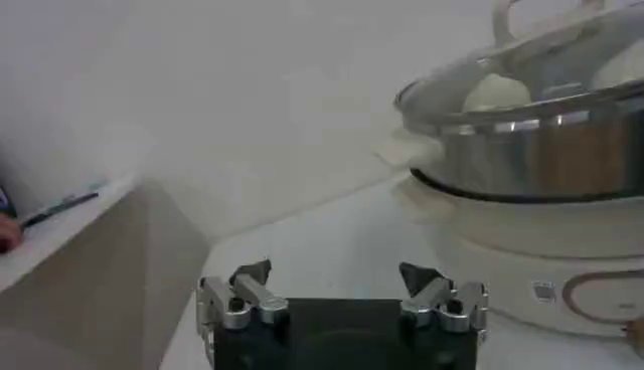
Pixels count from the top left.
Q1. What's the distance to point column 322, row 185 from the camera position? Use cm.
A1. around 73cm

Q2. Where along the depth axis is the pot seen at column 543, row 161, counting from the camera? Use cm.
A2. around 22cm

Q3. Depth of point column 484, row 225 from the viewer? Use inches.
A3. around 11in

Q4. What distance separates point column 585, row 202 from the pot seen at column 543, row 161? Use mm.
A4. around 38mm

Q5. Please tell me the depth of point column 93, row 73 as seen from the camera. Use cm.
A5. around 62cm

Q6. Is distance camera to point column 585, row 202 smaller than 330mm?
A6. yes

